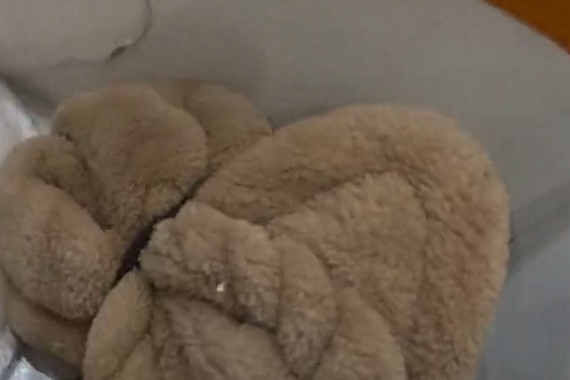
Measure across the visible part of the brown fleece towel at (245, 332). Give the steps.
Actual size ≈ 6.7 cm
Edge pixels: (91, 324), (479, 346)
Apparent size = √((479 − 91)² + (346 − 324)²) = 389 px
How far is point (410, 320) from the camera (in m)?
0.101
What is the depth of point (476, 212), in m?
0.105
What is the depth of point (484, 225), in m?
0.105
